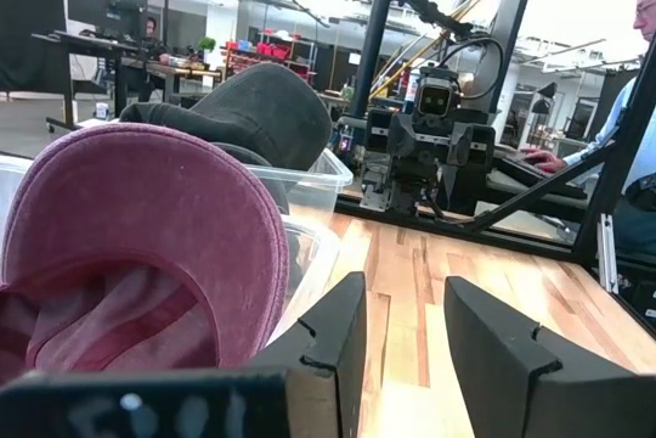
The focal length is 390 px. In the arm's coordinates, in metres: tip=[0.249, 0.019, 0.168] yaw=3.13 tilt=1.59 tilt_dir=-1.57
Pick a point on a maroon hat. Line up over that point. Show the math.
Maroon hat: at (142, 243)
Spot straight below the gripper: below the picture
Error right in the picture ≈ -0.127 m
Error up in the picture ≈ 0.095 m
Picture right, in the arm's axes = (cos(yaw), sin(yaw)) = (cos(3.13), sin(3.13)) = (-1.000, 0.012)
Picture up, in the arm's axes = (-sin(yaw), cos(yaw)) = (-0.012, -1.000)
Move = error right × picture right + error up × picture up = -0.127 × (-1.000, 0.012) + 0.095 × (-0.012, -1.000) = (0.126, -0.097) m
New position = tip + move = (0.249, 0.019) + (0.126, -0.097) = (0.375, -0.078) m
Distance to move = √(0.126² + (-0.097)²) = 0.159 m
Lined up before the move (within 0.02 m)? 0.159 ≥ 0.02, so no
